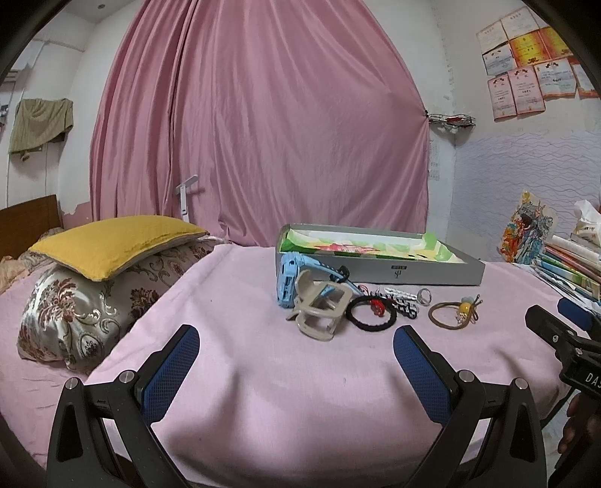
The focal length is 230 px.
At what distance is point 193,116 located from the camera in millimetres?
1161

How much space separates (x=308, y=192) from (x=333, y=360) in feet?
4.098

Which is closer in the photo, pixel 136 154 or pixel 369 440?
pixel 369 440

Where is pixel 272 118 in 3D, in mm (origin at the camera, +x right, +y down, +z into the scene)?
(-148, -845, 1174)

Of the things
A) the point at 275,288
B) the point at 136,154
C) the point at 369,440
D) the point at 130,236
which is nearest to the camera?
the point at 369,440

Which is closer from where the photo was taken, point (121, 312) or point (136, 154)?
point (121, 312)

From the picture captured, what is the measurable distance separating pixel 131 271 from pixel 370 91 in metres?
1.462

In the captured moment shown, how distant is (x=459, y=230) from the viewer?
1.218 m

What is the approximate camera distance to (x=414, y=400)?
0.402 feet

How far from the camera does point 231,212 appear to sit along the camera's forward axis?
4.487ft

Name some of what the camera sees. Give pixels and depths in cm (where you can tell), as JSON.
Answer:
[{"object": "black hair tie", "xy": [370, 314]}, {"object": "pink bedspread", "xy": [233, 300], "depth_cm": 24.8}, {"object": "blue watch", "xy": [287, 280], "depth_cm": 22.5}]

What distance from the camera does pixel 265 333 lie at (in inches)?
7.75

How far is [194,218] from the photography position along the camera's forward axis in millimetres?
1374

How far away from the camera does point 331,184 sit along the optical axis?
1290 mm

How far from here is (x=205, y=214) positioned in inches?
53.89

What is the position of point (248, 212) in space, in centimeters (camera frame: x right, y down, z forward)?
(-29.9, -29.7, 136.9)

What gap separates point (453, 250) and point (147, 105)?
183.5 centimetres

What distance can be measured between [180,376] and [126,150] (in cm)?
184.8
